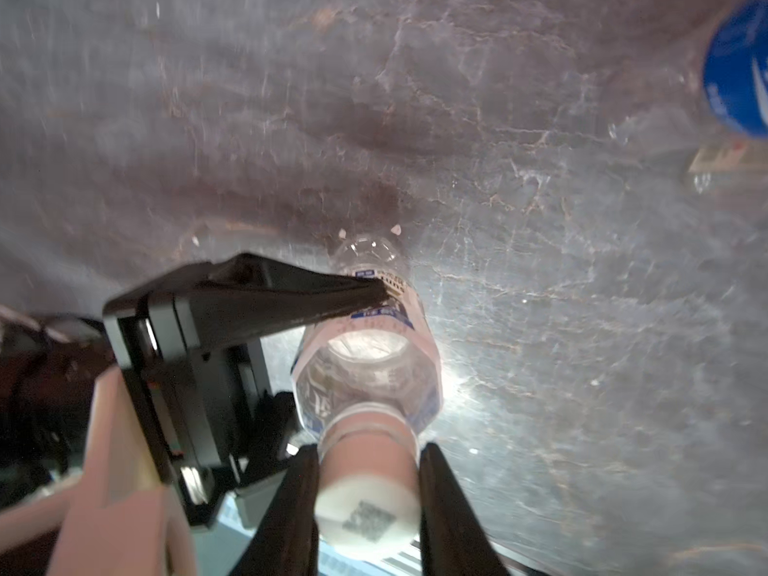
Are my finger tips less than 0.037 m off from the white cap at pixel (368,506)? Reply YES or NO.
YES

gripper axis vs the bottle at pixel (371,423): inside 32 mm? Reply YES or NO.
YES

